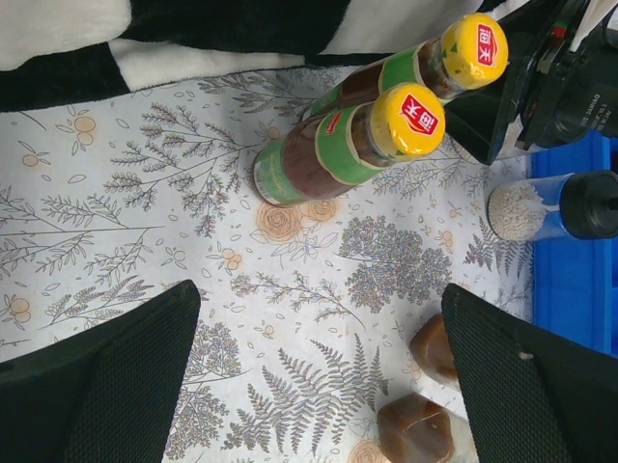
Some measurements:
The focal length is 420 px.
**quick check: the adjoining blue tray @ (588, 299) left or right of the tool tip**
Right.

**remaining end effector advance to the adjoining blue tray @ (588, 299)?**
5.2in.

